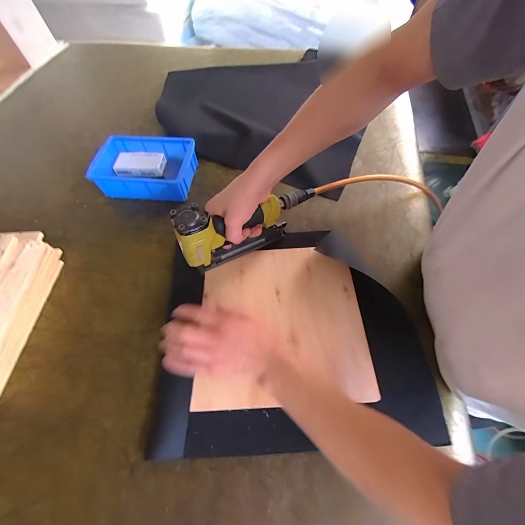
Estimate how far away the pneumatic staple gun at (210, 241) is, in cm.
43.5
